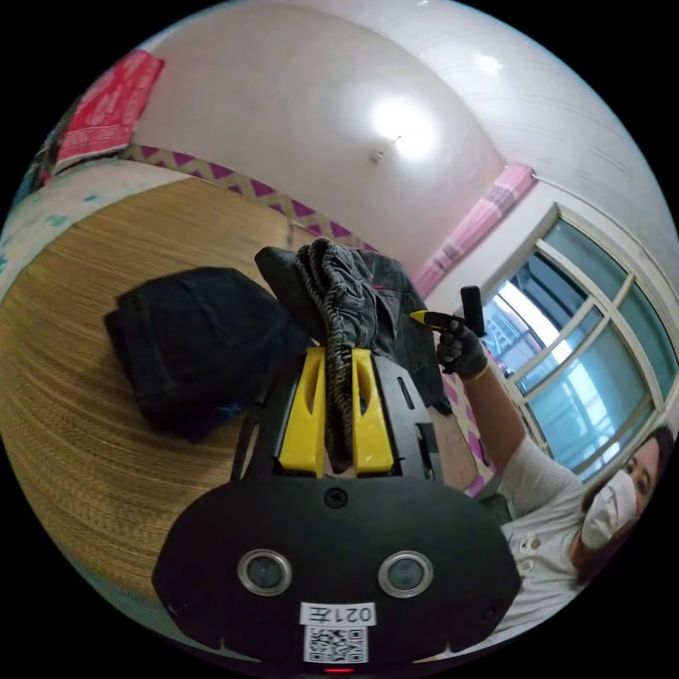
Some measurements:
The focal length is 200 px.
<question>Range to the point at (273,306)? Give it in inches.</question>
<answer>16 in.</answer>
